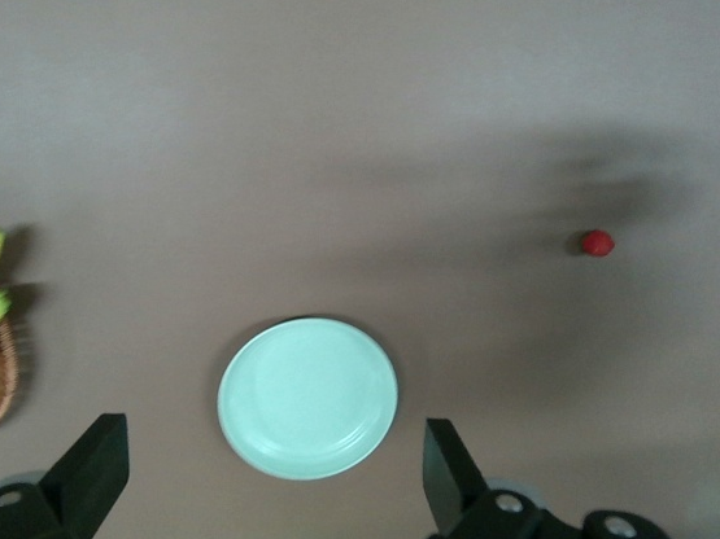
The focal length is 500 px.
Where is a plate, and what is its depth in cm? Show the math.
Position in the image: (309, 388)
Edges: (218, 398), (396, 398)
Apparent size = 396 - 218 = 178 px
Real size ~ 20.0 cm
Distance from the camera = focal length * real size / apparent size = 500 * 20.0 / 178 = 56.2 cm
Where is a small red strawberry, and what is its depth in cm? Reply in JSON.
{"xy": [597, 244], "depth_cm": 56.0}
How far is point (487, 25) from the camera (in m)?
0.510
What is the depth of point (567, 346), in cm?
60.7
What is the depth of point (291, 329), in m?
0.556
